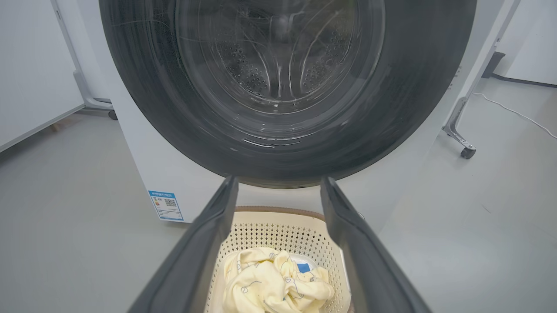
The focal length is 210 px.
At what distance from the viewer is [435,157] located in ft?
3.125

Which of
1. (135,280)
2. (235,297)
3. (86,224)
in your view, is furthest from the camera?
(86,224)

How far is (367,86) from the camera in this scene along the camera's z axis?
13.16 inches

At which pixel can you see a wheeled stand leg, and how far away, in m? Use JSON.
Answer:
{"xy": [461, 138], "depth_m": 0.987}

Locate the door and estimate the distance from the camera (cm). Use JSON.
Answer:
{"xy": [174, 109], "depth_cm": 35.3}

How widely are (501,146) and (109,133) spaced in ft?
6.494

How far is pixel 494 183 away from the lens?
0.822 metres

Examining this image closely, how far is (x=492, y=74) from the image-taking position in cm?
253.9

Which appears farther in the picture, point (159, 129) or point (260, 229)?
point (260, 229)

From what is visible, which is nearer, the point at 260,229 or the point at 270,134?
the point at 270,134

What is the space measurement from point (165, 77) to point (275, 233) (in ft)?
1.290

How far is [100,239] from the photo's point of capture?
0.544 meters

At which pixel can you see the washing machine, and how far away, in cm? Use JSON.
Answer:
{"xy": [152, 174], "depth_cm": 47.0}

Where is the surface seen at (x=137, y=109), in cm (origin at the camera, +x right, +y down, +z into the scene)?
(-25.1, -7.5, 37.8)

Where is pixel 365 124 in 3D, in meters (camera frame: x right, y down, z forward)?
(0.140, -0.043, 0.338)

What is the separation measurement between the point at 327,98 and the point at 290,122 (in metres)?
0.080

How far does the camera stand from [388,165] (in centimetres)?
41.3

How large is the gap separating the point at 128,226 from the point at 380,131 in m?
0.669

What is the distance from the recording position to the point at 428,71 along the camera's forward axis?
27.8 cm

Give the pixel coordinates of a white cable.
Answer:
[533,121]

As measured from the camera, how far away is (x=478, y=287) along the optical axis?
19.32 inches
